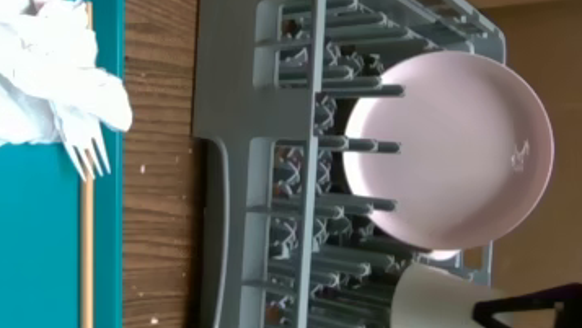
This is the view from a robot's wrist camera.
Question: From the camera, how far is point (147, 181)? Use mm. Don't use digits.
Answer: three hundred sixty-five millimetres

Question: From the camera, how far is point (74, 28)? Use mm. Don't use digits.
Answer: two hundred eighty-one millimetres

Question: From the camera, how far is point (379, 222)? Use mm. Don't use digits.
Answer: five hundred fourteen millimetres

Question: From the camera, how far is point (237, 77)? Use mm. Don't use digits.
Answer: three hundred seventy-eight millimetres

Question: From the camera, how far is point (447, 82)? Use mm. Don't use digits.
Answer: five hundred eight millimetres

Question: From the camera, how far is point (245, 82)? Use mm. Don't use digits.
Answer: three hundred seventy-four millimetres

